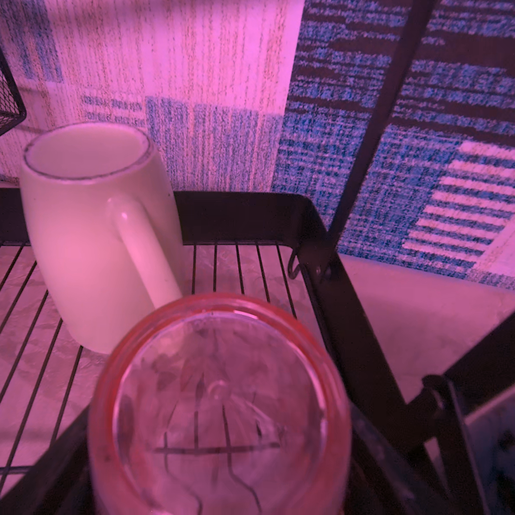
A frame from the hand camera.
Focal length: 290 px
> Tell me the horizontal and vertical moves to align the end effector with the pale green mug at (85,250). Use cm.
left 6 / up 3
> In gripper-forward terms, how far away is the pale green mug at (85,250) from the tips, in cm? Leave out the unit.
5
